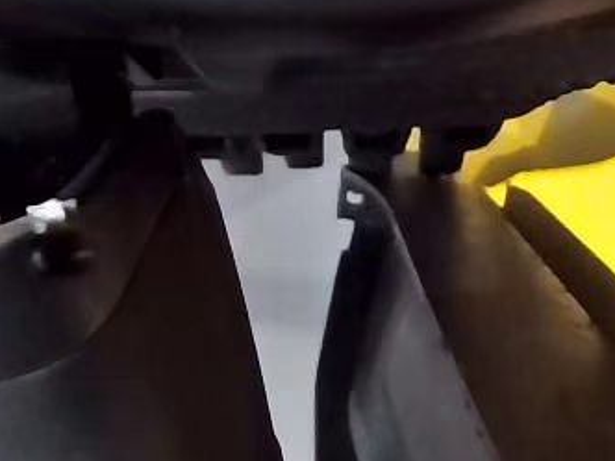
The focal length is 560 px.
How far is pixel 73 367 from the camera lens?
0.054 m

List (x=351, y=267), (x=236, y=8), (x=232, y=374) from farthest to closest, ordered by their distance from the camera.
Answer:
(x=351, y=267) → (x=232, y=374) → (x=236, y=8)

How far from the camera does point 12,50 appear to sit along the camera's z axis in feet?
0.196

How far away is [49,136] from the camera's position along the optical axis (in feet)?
0.202

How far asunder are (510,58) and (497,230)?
0.043m

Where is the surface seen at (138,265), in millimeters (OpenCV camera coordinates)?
(-19, 4, 61)

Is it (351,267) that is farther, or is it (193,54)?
(351,267)

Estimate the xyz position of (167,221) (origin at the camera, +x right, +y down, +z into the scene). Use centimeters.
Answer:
(-1.7, -0.1, 6.7)

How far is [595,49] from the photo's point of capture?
66 mm

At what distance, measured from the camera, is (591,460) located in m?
0.062

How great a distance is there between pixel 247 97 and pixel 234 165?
3.6cm

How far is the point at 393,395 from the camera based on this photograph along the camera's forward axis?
91 mm

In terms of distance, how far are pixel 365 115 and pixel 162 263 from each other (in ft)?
0.127

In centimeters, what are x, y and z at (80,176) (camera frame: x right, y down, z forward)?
(-2.4, -0.6, 5.8)

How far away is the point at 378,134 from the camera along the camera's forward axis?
0.100 metres

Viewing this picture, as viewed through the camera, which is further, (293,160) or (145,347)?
(293,160)

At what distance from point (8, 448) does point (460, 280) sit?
0.064 meters

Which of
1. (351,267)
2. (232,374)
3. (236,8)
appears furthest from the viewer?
(351,267)

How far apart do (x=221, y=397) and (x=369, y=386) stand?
0.034 metres

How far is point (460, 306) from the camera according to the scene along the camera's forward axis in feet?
0.270

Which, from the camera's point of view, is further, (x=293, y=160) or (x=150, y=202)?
(x=293, y=160)

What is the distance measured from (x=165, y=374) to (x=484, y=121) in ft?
0.197

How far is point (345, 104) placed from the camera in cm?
8.1
